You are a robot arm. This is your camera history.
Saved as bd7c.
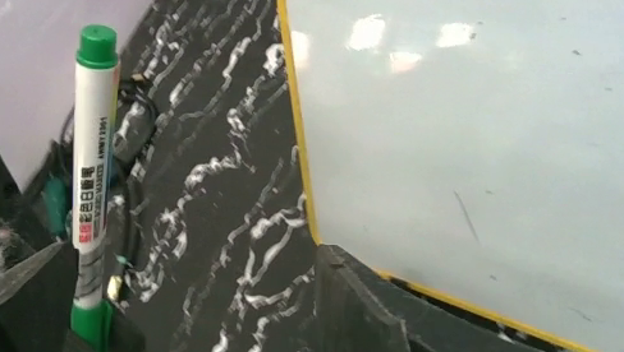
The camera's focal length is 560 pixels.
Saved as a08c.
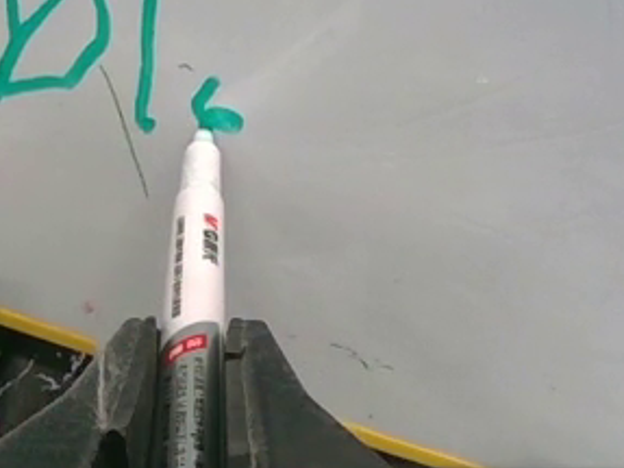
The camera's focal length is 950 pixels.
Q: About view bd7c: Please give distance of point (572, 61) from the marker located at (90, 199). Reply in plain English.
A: Around 214 mm, point to point.
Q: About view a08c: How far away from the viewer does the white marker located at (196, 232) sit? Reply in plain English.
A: It's about 166 mm away.
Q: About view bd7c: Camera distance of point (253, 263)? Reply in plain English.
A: Around 483 mm.
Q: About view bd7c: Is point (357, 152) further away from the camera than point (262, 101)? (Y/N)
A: N
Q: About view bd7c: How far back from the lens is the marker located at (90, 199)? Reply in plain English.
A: Somewhere near 154 mm.
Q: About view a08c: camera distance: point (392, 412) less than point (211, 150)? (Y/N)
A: N
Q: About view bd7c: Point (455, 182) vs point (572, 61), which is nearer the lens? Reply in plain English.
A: That would be point (572, 61).
